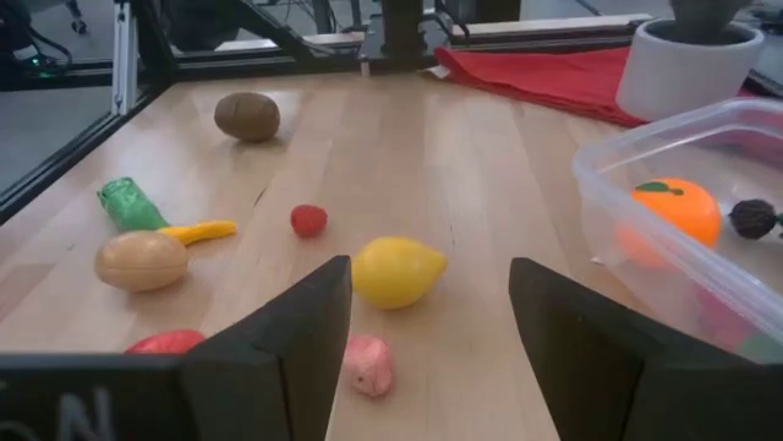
Which would be closer to the fingertips, the orange toy fruit near column 678, row 211 or the yellow toy lemon near column 398, row 271?
=> the yellow toy lemon
